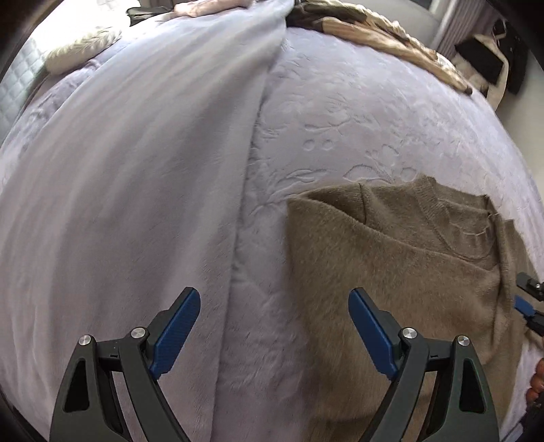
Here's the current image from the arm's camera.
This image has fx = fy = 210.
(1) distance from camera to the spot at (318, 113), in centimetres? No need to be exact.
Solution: The spot at (318, 113) sits about 19 centimetres away.
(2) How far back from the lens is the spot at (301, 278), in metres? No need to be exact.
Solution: Looks like 0.14 metres.
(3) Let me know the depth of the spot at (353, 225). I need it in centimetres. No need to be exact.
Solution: I'd estimate 15 centimetres.
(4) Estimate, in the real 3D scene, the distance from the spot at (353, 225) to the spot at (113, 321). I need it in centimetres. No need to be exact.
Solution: Best guess: 19 centimetres.
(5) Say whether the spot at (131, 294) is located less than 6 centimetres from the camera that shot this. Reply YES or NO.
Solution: NO
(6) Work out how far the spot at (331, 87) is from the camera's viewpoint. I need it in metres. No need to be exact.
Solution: It's about 0.21 metres away.
